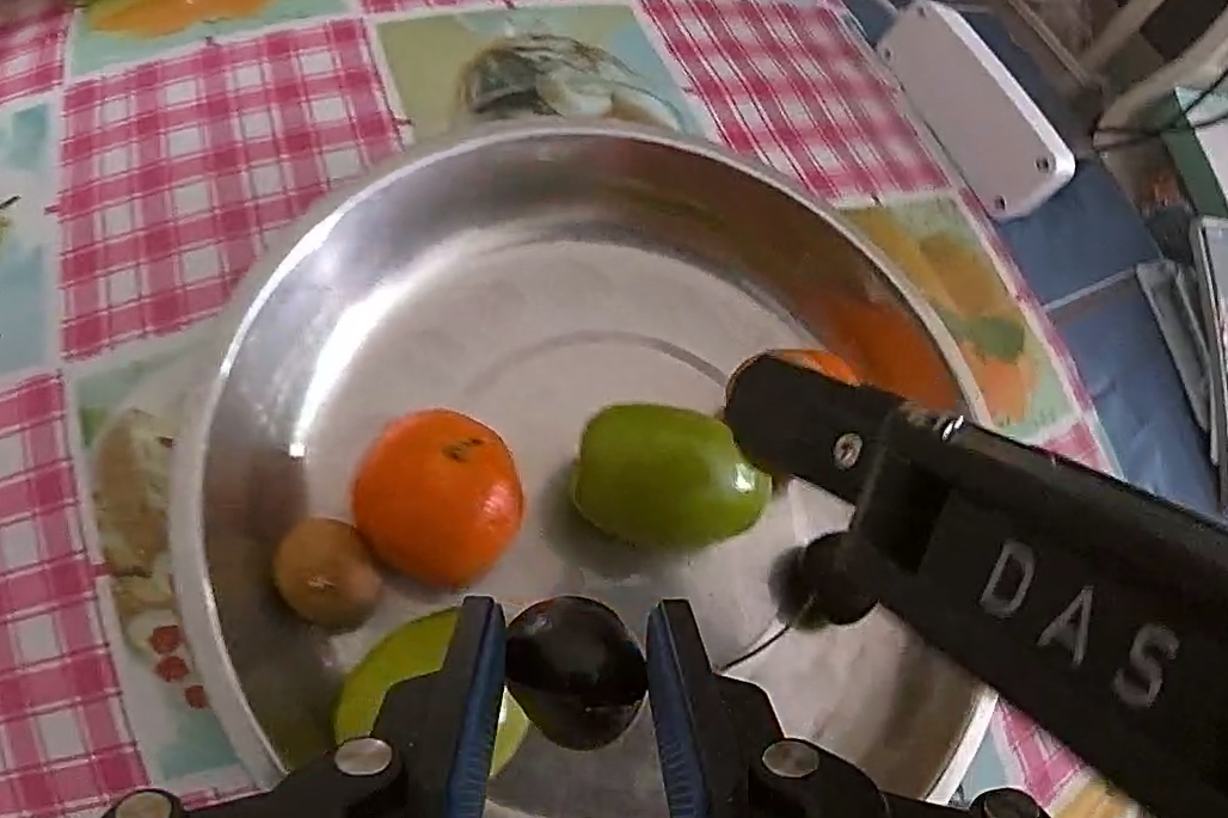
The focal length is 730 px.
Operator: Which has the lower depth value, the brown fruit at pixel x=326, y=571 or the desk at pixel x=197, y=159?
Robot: the brown fruit
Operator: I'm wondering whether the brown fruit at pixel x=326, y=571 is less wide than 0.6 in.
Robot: no
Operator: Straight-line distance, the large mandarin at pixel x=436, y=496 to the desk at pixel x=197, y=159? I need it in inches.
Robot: around 6.0 in
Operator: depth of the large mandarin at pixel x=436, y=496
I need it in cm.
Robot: around 16.0 cm
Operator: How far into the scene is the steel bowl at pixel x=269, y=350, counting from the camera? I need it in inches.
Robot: around 6.8 in
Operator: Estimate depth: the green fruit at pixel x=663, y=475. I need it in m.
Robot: around 0.178 m
